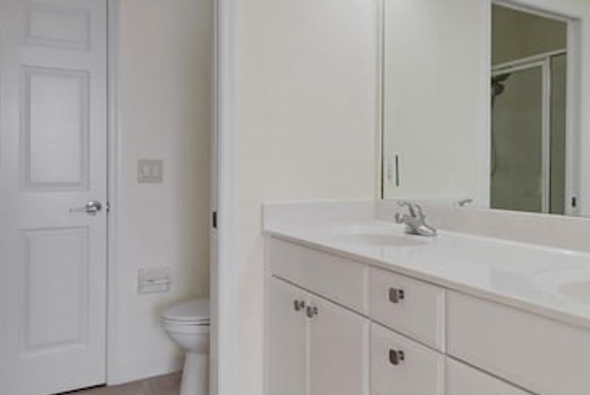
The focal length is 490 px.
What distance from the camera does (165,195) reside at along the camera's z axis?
2620mm

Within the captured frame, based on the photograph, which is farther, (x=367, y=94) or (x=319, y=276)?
(x=367, y=94)

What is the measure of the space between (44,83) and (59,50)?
0.17 m

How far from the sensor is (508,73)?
1.61 meters

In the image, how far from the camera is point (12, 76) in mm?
2335

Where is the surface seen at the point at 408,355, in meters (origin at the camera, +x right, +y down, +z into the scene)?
(0.26, 0.36, 1.11)

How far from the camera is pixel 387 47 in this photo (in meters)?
2.05

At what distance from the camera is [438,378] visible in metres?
1.01

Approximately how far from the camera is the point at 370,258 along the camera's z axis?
123 cm

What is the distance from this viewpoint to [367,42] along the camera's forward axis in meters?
2.06

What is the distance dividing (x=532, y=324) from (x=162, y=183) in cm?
212

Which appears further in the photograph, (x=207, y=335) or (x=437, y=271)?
(x=207, y=335)

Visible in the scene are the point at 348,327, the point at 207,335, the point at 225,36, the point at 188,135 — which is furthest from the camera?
the point at 188,135

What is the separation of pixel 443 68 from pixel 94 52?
165cm

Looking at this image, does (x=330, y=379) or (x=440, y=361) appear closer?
(x=440, y=361)

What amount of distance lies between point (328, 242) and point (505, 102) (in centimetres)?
78

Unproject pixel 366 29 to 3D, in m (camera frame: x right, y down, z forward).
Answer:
(0.31, -0.71, 2.06)

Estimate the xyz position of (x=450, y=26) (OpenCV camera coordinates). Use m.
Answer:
(0.61, -0.66, 1.85)

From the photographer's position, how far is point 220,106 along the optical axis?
1779 mm

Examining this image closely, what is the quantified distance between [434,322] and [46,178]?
6.63ft

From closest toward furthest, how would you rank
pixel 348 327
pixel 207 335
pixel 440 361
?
pixel 440 361, pixel 348 327, pixel 207 335

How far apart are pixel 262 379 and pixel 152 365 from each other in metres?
0.96

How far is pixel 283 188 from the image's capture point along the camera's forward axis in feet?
6.22
